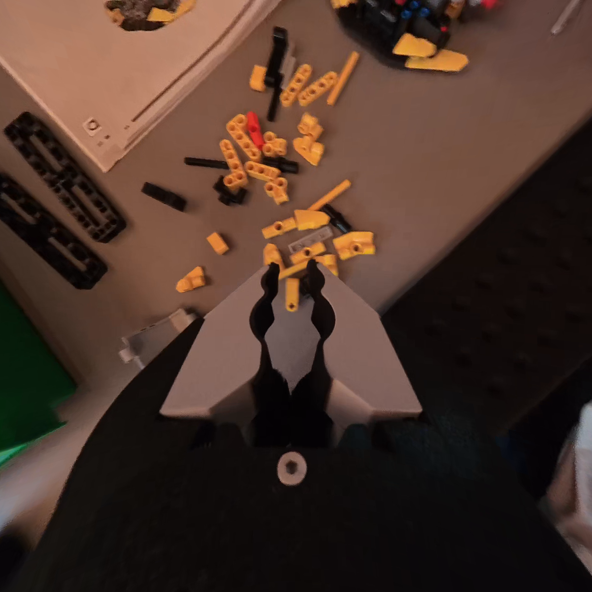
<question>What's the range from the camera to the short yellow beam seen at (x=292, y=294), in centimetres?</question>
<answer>The short yellow beam seen at (x=292, y=294) sits about 17 cm away.</answer>
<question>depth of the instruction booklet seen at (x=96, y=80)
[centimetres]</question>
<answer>The camera is 18 cm from the instruction booklet seen at (x=96, y=80).</answer>
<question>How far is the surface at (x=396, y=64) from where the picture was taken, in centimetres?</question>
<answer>It's roughly 18 cm from the lens.</answer>
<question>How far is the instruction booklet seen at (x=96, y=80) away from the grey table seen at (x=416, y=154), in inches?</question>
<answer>Best guess: 9 in.</answer>
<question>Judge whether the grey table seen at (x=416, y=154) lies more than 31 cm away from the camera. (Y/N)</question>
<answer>N</answer>
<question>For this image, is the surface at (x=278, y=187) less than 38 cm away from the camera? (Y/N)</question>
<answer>Y</answer>
